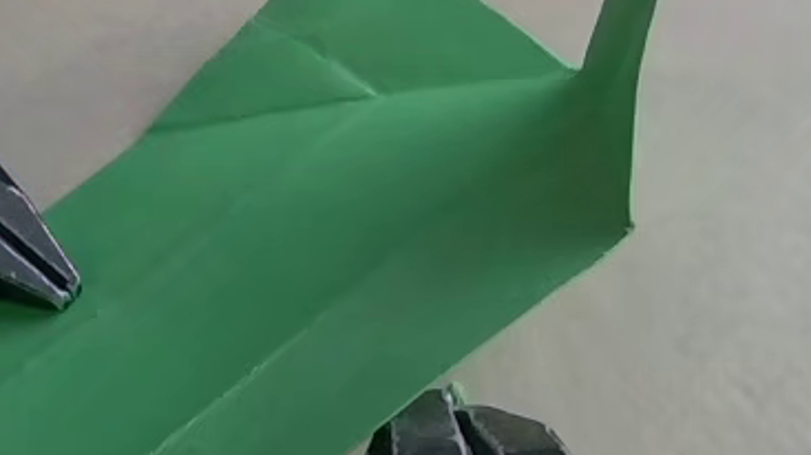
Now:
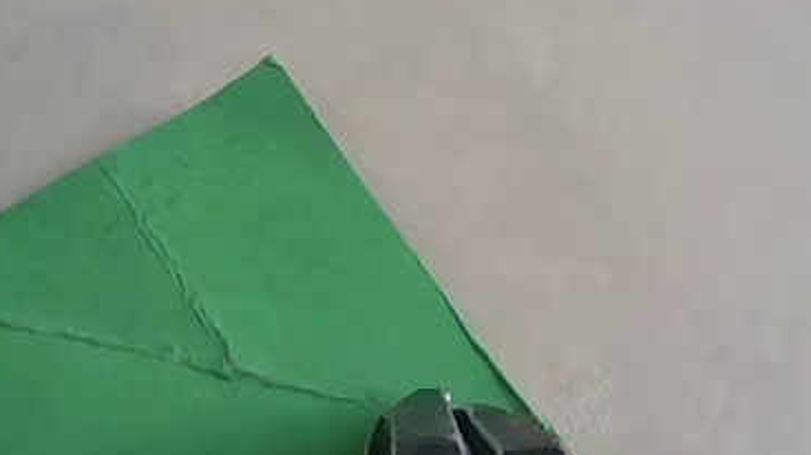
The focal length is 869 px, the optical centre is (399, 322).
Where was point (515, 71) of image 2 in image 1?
out of view
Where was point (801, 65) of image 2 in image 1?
out of view
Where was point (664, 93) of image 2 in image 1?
out of view
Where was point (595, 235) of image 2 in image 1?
out of view
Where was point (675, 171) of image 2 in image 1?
out of view
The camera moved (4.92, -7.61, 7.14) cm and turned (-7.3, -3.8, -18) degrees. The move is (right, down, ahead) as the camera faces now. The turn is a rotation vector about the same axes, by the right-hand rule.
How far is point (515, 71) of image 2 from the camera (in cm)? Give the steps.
In image 1: out of view, so can't triangulate
Estimated depth ≈ 14.2 cm
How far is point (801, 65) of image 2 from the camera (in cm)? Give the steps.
In image 1: out of view, so can't triangulate
Estimated depth ≈ 14.0 cm
